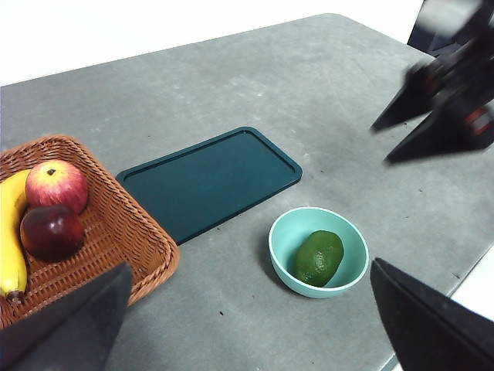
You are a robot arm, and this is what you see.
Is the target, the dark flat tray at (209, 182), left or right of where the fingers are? Left, I think.
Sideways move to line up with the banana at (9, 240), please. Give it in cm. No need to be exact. From here, 27 cm left.
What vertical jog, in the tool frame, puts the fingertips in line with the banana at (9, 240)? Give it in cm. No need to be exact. The up/down offset of the banana at (9, 240) from the tool axis, in the gripper frame, is 12 cm down.
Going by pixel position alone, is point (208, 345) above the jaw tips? No.
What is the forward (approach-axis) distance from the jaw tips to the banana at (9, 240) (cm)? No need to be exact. That'd be 24 cm.
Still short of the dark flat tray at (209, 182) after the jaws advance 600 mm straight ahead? No.
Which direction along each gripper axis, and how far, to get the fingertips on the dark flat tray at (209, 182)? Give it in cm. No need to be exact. It's 7 cm left, 11 cm down and 41 cm forward.
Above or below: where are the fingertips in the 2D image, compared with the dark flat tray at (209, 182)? The fingertips appear below the dark flat tray at (209, 182) in the 2D image.
